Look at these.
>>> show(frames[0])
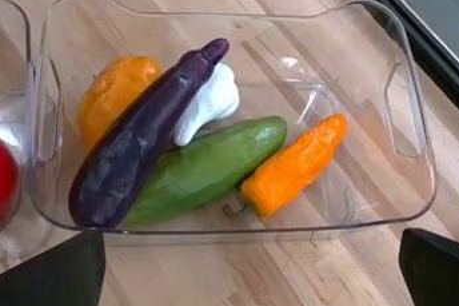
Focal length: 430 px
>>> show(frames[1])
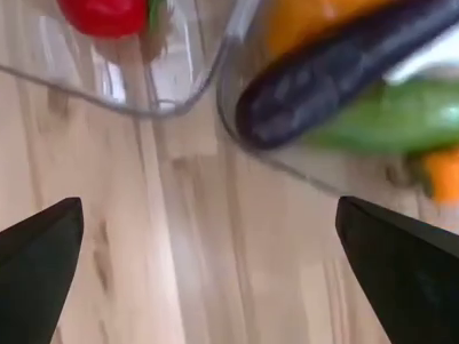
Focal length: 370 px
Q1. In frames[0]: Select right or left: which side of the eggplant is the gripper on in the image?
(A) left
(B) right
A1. B

